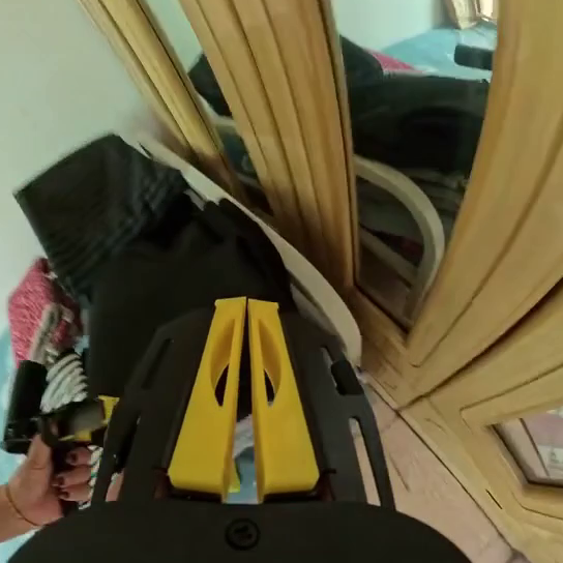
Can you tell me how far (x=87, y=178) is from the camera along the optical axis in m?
0.66

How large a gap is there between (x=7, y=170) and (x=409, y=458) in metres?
1.86

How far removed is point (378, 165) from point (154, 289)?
1.433ft

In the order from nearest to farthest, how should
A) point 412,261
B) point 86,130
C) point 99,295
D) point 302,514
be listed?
1. point 302,514
2. point 99,295
3. point 412,261
4. point 86,130

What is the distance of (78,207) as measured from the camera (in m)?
0.62

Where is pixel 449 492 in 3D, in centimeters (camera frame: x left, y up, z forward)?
(-67.1, -76.4, 82.3)

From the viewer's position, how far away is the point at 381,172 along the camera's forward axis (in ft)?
1.59

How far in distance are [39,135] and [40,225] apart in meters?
0.52

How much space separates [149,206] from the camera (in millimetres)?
647

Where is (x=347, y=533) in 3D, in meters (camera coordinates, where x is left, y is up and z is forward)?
(-0.014, -0.047, 0.041)

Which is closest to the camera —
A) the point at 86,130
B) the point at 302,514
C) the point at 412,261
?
the point at 302,514

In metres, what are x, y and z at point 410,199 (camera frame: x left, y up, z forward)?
(-0.219, 0.140, 0.464)

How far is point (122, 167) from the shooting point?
2.272ft

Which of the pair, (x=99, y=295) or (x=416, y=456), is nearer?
(x=99, y=295)

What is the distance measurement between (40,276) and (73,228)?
1.271 feet

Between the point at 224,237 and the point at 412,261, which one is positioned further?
the point at 412,261

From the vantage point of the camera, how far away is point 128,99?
2.964 ft

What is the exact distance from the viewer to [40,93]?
26.57 inches

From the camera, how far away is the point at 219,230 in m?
0.47

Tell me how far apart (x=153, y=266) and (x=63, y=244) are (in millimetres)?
325

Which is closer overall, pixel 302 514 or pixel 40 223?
pixel 302 514

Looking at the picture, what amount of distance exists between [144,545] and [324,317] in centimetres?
40.0

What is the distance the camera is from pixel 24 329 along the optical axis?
72.5 centimetres
